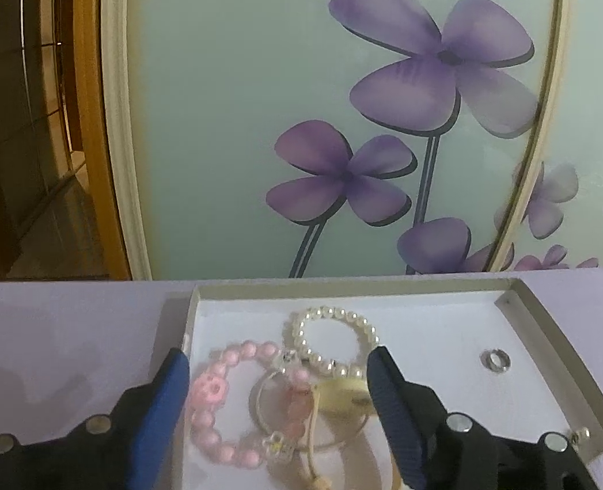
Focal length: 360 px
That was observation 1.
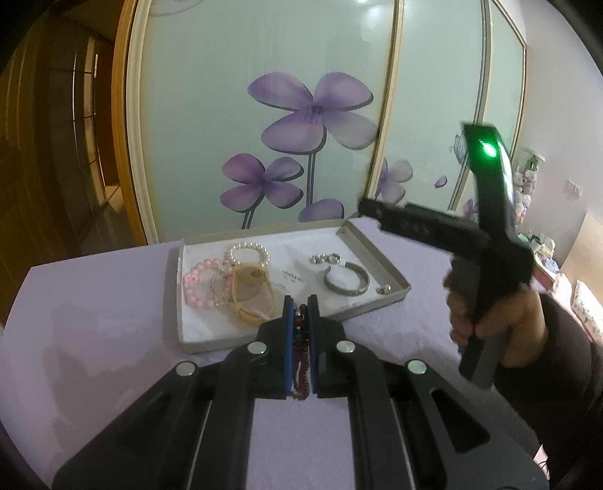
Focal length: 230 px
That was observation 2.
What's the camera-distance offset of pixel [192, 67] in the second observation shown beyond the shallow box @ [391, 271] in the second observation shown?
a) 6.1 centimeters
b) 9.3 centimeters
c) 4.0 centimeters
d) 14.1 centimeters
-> b)
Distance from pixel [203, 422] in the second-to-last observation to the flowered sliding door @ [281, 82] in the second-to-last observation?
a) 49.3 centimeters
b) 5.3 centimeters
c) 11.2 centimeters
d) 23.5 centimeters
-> a)
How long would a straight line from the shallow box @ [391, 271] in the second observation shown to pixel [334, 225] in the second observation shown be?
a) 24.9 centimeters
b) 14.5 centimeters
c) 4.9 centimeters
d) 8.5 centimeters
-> b)
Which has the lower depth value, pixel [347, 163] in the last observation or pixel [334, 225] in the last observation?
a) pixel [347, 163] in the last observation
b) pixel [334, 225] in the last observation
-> b)
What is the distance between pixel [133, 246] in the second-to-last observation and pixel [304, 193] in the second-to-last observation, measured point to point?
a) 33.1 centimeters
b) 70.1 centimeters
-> a)
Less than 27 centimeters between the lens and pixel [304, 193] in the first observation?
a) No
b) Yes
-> a)
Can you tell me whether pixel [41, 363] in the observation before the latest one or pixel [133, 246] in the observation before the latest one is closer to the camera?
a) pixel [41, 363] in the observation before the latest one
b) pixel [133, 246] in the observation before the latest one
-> a)
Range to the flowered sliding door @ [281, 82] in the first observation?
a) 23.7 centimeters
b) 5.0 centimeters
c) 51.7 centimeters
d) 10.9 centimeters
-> c)
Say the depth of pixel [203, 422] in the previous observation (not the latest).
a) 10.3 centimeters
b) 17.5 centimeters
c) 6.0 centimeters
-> b)
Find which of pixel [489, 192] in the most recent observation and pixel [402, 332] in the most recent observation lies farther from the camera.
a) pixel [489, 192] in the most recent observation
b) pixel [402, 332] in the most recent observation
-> b)
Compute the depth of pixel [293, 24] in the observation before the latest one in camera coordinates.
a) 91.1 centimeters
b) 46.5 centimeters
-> b)
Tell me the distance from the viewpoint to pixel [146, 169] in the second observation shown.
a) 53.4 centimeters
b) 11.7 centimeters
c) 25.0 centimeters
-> a)
